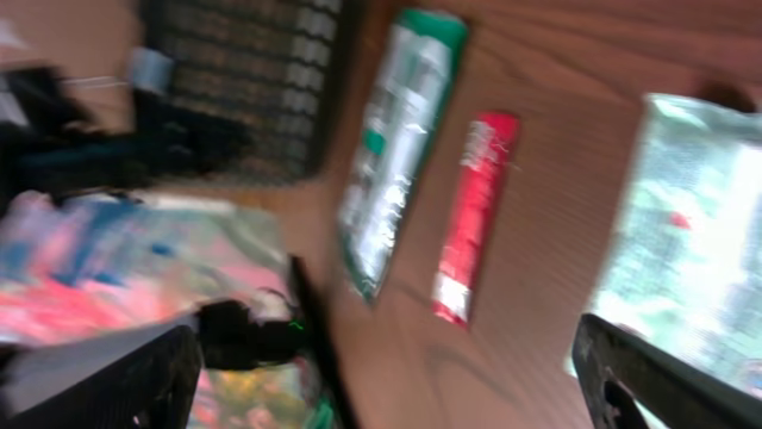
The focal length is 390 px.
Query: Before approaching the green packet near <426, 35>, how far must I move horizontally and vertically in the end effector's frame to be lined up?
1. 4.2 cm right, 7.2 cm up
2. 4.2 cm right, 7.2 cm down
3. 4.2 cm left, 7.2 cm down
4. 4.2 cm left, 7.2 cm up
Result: 1. 4.2 cm right, 7.2 cm up
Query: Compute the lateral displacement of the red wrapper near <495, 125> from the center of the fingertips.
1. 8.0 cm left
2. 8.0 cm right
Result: 2. 8.0 cm right
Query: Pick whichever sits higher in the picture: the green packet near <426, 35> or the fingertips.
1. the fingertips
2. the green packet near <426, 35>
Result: 2. the green packet near <426, 35>
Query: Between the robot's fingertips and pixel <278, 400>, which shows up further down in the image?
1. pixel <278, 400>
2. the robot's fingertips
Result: 1. pixel <278, 400>
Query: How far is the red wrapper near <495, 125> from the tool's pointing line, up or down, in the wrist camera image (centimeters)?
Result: 1.5 cm up
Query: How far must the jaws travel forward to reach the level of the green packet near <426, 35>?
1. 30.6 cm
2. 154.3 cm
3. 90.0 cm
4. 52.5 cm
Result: 1. 30.6 cm
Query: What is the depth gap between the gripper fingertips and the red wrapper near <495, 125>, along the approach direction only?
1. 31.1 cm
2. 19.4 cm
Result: 2. 19.4 cm
